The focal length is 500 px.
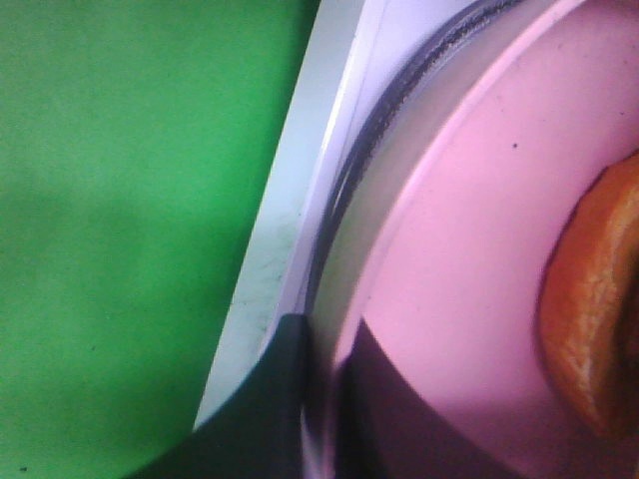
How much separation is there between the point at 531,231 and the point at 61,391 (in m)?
0.164

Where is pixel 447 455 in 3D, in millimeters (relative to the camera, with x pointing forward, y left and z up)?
(66, -17, -31)

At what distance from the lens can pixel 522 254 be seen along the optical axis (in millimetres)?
140

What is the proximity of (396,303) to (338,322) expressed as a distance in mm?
35

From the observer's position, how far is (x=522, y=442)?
0.150 metres

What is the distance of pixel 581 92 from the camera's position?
0.407ft

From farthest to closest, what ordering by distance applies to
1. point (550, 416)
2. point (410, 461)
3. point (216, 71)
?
point (216, 71)
point (550, 416)
point (410, 461)

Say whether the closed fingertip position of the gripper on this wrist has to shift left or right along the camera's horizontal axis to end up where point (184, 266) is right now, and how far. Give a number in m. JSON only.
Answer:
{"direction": "left", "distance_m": 0.053}

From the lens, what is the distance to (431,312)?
129mm

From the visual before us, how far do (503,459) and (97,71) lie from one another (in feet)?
0.573

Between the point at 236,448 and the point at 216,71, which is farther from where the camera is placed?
the point at 216,71

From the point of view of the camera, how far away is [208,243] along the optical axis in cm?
20.0

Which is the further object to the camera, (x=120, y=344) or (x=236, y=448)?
(x=120, y=344)

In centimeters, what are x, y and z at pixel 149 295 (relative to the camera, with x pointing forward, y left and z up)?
(18.9, 6.4, -2.8)

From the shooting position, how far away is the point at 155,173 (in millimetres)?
182

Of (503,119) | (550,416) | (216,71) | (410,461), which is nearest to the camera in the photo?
(410,461)

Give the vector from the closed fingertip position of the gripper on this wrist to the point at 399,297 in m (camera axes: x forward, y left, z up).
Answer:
(0.002, -0.019, 0.012)

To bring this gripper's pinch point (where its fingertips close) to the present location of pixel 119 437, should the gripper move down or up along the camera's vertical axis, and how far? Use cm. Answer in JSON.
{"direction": "down", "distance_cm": 5.2}

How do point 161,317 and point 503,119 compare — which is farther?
point 161,317

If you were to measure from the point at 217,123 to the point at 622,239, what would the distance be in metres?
0.141

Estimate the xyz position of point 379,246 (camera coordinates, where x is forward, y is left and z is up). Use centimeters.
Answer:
(8.6, -1.0, -0.5)

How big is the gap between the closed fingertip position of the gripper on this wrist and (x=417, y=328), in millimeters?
26

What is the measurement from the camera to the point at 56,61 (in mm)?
157

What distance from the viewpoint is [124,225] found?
179 mm

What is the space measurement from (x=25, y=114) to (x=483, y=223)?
0.139 meters

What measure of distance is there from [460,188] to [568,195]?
0.128ft

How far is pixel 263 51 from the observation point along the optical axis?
20.0 centimetres
